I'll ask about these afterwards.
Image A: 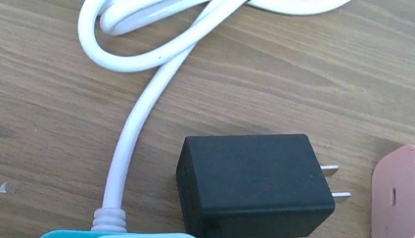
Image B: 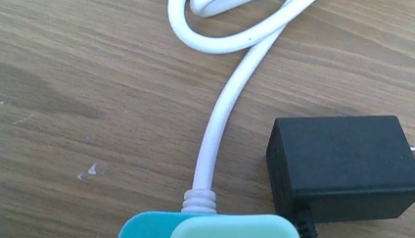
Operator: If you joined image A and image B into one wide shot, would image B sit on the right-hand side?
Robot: no
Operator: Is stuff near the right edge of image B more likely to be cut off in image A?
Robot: no
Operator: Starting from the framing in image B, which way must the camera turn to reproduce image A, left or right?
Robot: right
